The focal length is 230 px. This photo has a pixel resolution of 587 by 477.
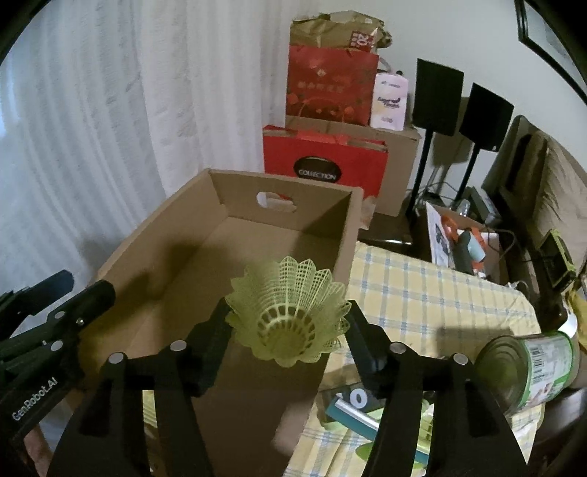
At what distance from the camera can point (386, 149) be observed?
457 mm

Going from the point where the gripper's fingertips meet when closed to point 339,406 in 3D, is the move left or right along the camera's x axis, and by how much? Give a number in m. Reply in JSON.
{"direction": "right", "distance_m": 0.042}

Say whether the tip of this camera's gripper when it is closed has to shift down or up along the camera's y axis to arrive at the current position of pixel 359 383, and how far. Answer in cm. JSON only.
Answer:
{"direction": "down", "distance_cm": 8.9}

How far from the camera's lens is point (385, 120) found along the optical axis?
499 mm

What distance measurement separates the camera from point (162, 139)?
22.7 cm

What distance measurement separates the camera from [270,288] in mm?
112

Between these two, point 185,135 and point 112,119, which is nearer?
point 112,119

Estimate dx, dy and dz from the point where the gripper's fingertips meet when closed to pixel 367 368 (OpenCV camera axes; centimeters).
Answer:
(2.8, 0.9, -5.9)

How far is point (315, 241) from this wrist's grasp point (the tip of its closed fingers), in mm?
202

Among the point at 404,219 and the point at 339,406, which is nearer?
the point at 339,406

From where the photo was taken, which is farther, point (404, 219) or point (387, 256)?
point (404, 219)

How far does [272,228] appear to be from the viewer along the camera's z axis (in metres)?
0.347

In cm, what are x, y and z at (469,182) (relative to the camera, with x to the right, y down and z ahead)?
(84.6, -28.4, 77.0)

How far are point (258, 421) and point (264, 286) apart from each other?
15.4 centimetres

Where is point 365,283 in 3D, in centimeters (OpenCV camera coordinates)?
(10.0, 5.1, 27.4)

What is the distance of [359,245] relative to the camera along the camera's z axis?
318mm

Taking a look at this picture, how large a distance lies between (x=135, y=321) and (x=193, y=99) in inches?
12.17

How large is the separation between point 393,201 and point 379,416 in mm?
596

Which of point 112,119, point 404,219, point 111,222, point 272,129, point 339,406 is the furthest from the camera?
point 404,219

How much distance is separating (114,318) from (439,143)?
112.9 centimetres

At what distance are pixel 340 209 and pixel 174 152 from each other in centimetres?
23.0

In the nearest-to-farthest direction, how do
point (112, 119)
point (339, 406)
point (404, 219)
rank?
1. point (339, 406)
2. point (112, 119)
3. point (404, 219)

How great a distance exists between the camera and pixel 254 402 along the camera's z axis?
17.6cm

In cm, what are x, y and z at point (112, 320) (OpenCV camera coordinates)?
(-19.7, 8.7, 18.7)

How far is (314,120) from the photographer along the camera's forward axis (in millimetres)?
526

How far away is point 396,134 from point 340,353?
52.0cm

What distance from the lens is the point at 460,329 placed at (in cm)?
21.4
